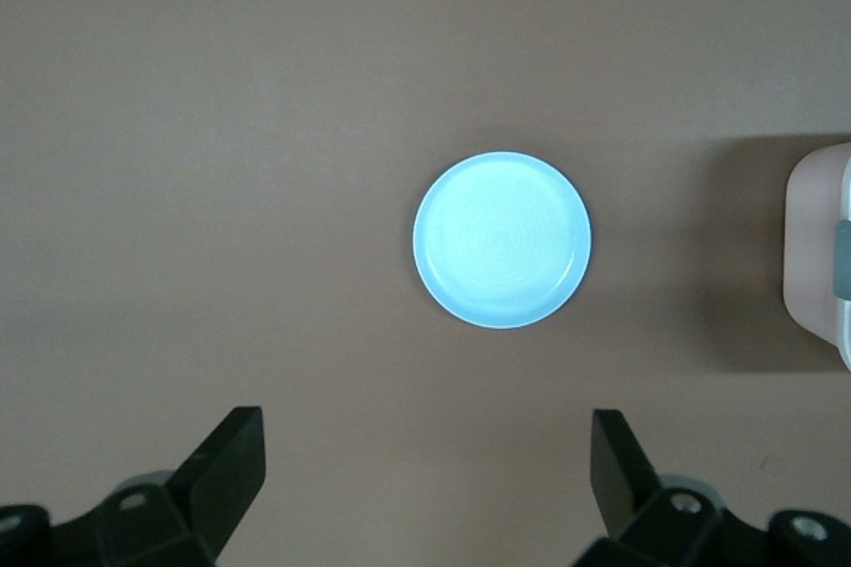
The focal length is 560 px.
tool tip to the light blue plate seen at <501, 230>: 0.437 m
